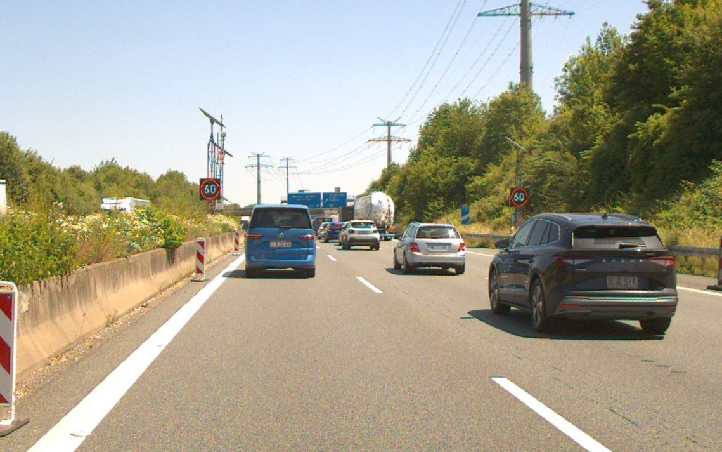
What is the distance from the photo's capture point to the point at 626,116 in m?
60.6

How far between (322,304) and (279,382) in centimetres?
897

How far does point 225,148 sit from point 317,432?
2149 inches

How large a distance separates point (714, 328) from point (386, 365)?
20.9 feet

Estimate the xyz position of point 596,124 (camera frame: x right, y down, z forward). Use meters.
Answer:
(14.85, -6.12, 65.31)

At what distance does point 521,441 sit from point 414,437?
0.74m

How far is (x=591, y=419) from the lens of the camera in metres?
7.99

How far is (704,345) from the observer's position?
12803 mm

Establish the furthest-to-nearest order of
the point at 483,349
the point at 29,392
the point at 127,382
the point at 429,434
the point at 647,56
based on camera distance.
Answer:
the point at 647,56
the point at 483,349
the point at 127,382
the point at 29,392
the point at 429,434

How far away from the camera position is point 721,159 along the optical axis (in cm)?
4966

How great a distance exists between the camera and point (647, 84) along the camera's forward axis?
190ft

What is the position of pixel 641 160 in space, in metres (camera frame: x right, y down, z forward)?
(14.63, -3.25, 54.26)

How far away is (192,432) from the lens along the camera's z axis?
7298mm

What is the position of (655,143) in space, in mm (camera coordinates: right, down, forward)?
(15153, -4055, 53366)

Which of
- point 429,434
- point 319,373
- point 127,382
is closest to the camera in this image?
point 429,434

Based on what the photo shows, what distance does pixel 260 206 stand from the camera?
1046 inches

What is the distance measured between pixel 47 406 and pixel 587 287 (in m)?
7.65

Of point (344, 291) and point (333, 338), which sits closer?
point (333, 338)

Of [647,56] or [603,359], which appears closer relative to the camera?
[603,359]

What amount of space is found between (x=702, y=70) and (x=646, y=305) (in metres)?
37.2

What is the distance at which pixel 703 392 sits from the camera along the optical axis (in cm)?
933

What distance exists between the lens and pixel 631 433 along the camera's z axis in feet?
24.4

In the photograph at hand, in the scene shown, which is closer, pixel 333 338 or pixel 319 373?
pixel 319 373
